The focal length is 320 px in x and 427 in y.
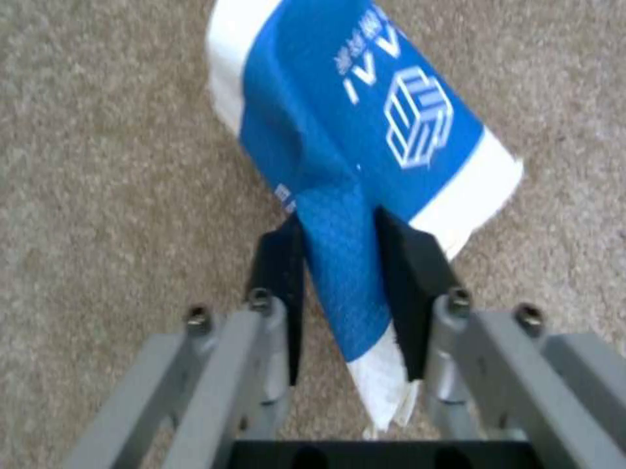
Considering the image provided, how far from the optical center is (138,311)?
0.165 metres

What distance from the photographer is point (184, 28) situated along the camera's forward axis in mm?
177

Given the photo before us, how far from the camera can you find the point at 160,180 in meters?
0.170

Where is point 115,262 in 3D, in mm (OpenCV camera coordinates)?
(-104, 12, 166)

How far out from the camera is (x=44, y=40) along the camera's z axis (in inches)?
6.78

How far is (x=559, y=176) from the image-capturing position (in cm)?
18.2

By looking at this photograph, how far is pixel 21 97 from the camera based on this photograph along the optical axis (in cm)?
16.9

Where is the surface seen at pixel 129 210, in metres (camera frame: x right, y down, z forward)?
(-0.098, -0.009, 0.168)

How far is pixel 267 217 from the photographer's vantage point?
6.79 inches

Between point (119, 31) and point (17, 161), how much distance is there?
74 millimetres

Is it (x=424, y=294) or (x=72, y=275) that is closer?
(x=424, y=294)

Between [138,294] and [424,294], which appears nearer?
[424,294]

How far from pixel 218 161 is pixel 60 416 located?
0.412ft

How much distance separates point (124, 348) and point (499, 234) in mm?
209

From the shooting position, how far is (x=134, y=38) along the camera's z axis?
17.5 centimetres

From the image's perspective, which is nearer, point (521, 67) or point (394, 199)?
point (394, 199)

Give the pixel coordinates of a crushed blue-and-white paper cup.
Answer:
[366, 124]

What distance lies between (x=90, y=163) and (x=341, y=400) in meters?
0.165
